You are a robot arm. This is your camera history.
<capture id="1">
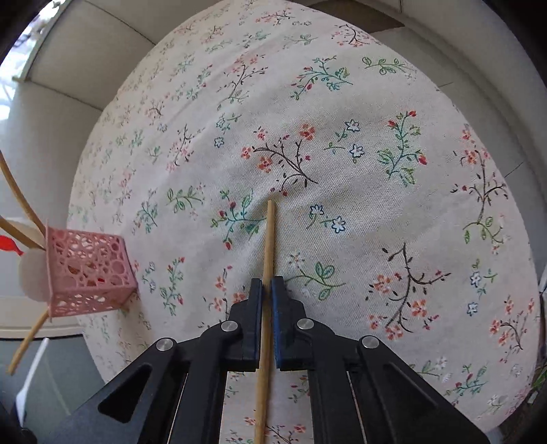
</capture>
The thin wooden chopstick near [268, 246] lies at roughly 13.0 cm from the camera.
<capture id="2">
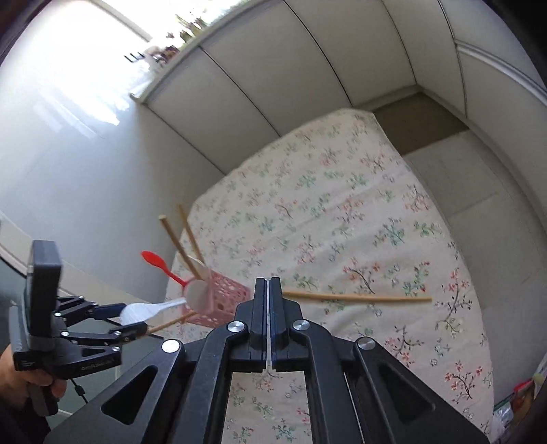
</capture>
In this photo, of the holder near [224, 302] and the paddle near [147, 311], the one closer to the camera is the paddle.
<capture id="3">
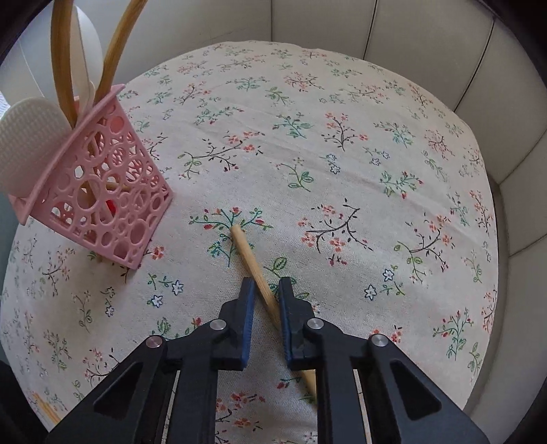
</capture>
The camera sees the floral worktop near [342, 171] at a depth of 16.8 cm.
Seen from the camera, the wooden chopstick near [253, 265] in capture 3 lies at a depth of 13.0 cm.
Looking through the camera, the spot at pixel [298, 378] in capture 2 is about 24.3 cm away.
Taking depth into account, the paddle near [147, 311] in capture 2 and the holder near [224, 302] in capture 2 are 11.7 cm apart.
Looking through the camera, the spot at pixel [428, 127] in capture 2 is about 62.5 cm away.
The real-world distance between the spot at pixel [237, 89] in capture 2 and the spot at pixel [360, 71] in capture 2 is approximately 57.6 cm.
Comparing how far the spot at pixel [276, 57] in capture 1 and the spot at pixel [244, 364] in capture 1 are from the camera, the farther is the spot at pixel [276, 57] in capture 1.
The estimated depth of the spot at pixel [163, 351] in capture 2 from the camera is 6.2 cm.
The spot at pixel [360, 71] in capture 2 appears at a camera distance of 67.4 cm.
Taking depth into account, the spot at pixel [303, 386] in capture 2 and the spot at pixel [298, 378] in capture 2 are 1.5 cm apart.
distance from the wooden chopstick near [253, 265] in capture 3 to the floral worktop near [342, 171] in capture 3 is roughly 11.0 cm
